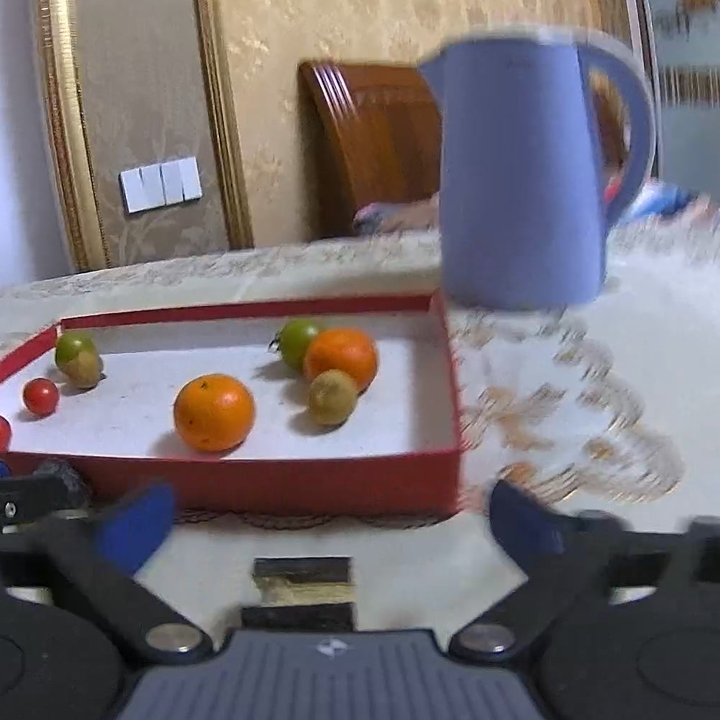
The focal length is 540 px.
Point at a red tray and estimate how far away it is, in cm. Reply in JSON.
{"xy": [395, 458], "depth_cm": 20.0}
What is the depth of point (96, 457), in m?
0.220
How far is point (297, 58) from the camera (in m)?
1.201
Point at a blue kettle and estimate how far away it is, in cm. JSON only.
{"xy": [525, 213], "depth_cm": 38.6}
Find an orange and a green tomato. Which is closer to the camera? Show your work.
Orange: at (211, 407), depth ≈ 25.9 cm
Green tomato: at (295, 336), depth ≈ 33.5 cm
Comparison: 25.9 < 33.5
Answer: orange
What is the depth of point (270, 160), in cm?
122.3
